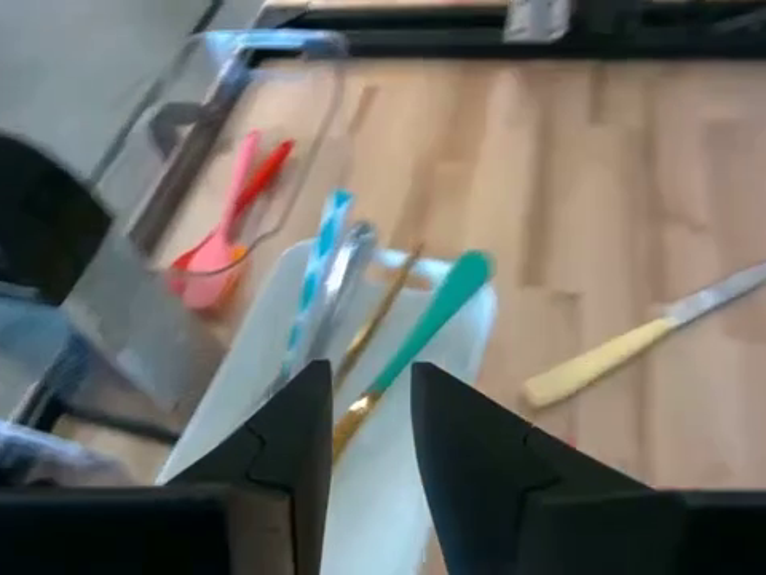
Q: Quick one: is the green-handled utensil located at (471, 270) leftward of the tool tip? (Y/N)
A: N
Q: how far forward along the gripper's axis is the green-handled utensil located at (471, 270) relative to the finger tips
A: 7.3 in
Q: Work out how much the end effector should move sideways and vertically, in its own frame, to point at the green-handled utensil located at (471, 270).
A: right by 2.9 in, down by 1.3 in
